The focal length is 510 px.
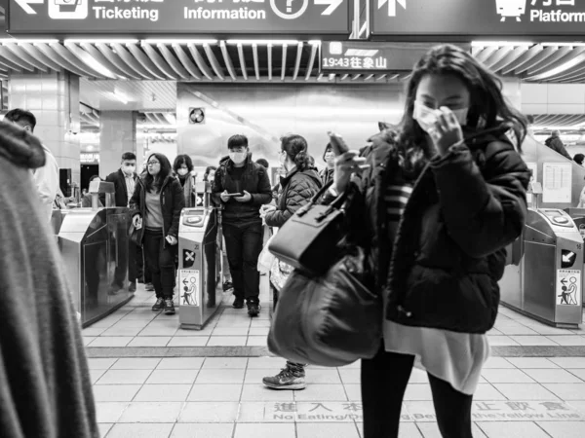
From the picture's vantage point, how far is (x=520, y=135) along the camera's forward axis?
4.43 ft

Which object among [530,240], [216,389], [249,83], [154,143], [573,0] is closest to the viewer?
[216,389]

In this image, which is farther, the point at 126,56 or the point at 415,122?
the point at 126,56

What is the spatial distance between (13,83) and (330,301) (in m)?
10.1

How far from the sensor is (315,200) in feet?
5.44

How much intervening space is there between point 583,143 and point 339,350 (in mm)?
20325

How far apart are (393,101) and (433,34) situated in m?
6.12

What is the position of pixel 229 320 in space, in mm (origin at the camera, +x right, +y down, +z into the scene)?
(-594, 963, 4820)

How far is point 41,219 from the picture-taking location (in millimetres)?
761

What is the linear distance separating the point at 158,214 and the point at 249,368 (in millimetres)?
2141

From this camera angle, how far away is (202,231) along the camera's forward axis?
4.53m

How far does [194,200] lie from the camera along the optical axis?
5641 mm

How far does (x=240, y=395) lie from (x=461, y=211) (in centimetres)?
220

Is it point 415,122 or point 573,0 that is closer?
point 415,122

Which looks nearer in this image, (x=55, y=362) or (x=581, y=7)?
(x=55, y=362)

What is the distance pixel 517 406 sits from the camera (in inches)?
111

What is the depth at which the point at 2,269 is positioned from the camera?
692 mm

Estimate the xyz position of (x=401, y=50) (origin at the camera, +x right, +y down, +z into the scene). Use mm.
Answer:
(966, -1503, 4531)

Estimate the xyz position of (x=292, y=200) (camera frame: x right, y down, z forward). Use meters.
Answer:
(0.00, -0.13, 3.36)

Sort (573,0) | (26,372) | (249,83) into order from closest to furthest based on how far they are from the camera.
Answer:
(26,372)
(573,0)
(249,83)

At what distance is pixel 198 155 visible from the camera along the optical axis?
999 centimetres

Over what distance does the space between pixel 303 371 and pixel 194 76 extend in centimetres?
745

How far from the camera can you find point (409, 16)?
161 inches
